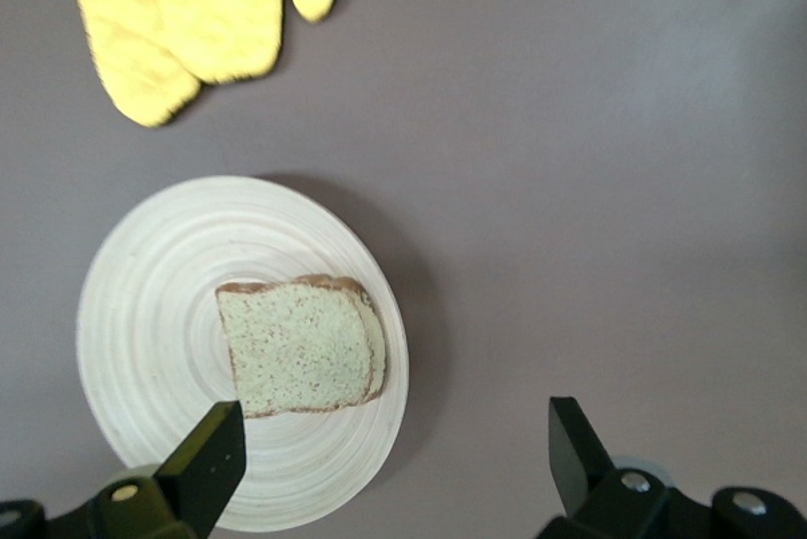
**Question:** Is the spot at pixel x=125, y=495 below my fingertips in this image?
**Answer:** Yes.

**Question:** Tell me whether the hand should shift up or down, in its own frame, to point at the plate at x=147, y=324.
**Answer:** Down.

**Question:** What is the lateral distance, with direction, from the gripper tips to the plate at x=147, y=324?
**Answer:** 24.2 centimetres left.

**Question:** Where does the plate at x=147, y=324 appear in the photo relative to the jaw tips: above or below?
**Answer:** Above.

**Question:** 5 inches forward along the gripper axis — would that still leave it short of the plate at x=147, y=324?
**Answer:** Yes.

